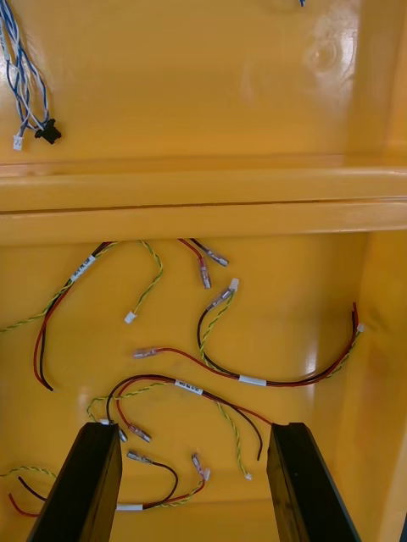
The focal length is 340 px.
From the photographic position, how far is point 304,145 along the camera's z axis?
208 millimetres

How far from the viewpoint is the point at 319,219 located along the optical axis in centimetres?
15.9

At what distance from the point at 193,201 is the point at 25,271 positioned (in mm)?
140

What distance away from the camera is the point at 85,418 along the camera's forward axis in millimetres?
271

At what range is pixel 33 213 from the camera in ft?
0.500

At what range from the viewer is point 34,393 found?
0.261 meters

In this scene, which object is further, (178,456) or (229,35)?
(178,456)

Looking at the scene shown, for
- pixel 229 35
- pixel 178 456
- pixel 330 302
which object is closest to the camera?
pixel 229 35

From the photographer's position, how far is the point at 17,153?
0.661ft

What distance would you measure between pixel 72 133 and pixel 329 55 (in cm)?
15.7

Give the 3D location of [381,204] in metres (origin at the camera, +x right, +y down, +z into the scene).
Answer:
(0.088, -0.032, 0.158)

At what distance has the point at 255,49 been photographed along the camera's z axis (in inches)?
7.44

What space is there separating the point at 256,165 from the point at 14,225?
136mm

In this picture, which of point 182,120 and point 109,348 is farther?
point 109,348

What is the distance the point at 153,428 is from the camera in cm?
27.8

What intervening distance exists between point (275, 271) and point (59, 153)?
160mm

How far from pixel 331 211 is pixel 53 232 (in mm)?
131

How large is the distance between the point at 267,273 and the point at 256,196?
0.301 feet

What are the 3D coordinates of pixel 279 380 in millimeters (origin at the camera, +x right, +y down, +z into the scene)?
(67, 88, 267)

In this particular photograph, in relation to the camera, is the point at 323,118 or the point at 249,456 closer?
the point at 323,118

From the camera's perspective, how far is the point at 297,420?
0.929 ft

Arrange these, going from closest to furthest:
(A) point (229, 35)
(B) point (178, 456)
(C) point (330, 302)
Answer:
(A) point (229, 35) → (C) point (330, 302) → (B) point (178, 456)

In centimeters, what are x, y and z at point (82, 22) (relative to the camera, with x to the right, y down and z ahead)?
(-6.2, -13.6, 18.0)
